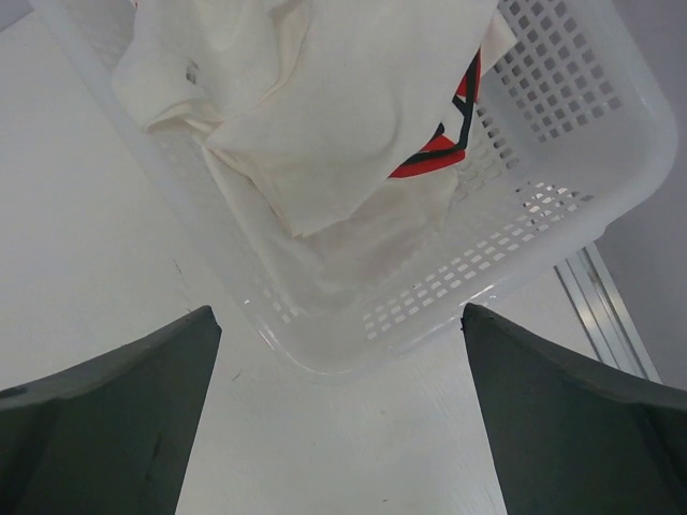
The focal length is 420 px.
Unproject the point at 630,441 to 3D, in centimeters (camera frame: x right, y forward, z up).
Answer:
(4.4, 6.4, -2.8)

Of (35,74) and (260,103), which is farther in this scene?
(35,74)

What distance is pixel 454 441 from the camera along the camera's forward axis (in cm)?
36.8

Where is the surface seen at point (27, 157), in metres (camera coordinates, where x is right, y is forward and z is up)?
(-0.277, 0.361, 0.092)

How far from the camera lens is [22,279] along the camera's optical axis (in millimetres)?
375

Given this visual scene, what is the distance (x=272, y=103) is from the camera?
265 mm

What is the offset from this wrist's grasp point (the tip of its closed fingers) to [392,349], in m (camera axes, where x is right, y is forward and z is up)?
(0.030, 0.105, -0.035)

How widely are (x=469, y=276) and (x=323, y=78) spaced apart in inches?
6.05

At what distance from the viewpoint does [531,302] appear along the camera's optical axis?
0.350 meters

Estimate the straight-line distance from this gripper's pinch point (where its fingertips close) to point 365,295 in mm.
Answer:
170

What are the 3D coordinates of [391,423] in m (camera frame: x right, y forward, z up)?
(0.041, 0.369, -0.142)

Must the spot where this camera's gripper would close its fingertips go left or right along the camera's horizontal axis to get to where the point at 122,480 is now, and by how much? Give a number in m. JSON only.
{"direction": "left", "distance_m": 0.045}

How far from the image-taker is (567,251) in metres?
0.244

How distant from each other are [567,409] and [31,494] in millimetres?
95

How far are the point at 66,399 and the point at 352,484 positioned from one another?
14.23 inches

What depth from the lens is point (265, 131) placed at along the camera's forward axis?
26.9 centimetres

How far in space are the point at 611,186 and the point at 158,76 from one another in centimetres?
26.8

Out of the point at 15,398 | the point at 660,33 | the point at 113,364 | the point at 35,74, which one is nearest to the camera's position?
the point at 15,398

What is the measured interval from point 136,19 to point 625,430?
0.987ft

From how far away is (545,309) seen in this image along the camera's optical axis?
13.76 inches

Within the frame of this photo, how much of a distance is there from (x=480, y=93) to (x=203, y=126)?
212 millimetres

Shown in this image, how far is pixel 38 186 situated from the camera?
1.194ft

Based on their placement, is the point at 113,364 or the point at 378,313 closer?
the point at 113,364

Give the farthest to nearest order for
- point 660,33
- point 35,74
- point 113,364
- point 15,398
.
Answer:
1. point 35,74
2. point 660,33
3. point 113,364
4. point 15,398

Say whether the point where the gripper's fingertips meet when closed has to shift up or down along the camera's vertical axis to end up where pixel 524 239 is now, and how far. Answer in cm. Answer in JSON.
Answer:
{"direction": "up", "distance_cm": 3.2}

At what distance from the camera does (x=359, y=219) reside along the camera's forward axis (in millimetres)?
330
